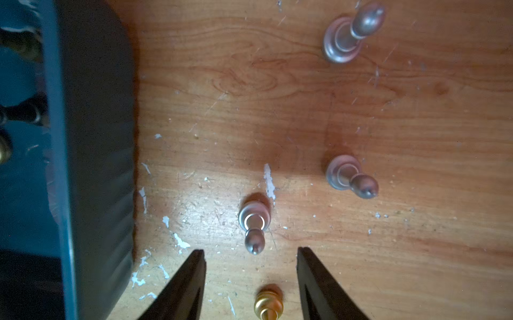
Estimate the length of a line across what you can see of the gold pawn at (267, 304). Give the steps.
Real span ≈ 2.5 cm
Edge pixels: (254, 304), (283, 304)
Span in the image = 283 - 254 = 29 px
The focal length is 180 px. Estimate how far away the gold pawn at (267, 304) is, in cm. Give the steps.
Distance = focal length · real span / span in the image = 180 · 2.5 / 29 = 15.5 cm
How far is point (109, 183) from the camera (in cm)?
10.6
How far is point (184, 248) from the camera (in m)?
0.15
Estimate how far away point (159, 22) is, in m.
0.12
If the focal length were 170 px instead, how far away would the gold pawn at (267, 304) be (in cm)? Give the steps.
Distance = focal length · real span / span in the image = 170 · 2.5 / 29 = 14.7 cm
